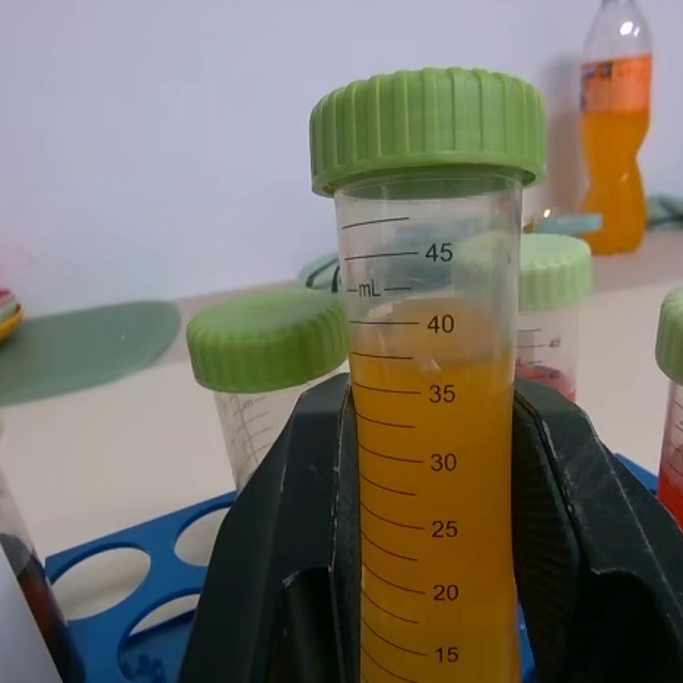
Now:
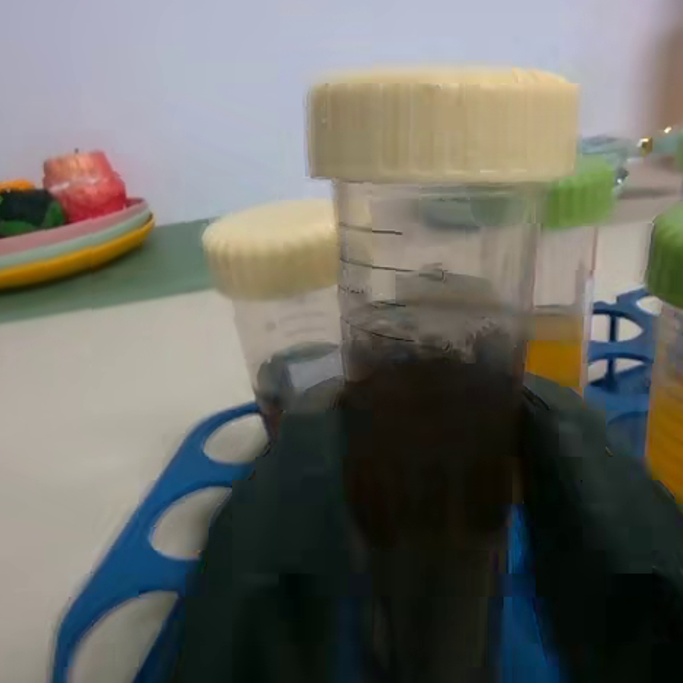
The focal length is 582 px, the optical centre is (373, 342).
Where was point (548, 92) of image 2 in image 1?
moved
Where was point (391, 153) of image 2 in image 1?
moved
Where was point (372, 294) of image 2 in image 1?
moved
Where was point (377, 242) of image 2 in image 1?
moved
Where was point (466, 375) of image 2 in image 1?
moved
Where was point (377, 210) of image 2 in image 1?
moved
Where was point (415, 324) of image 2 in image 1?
moved
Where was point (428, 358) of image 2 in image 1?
moved
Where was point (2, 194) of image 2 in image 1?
out of view
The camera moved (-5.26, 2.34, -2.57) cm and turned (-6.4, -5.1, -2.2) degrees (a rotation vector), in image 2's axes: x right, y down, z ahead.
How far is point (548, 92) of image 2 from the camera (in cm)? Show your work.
In image 1: it moved, so can't triangulate
Estimated depth ≈ 6.8 cm
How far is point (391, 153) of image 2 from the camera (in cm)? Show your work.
In image 1: it moved, so can't triangulate
Estimated depth ≈ 6.7 cm
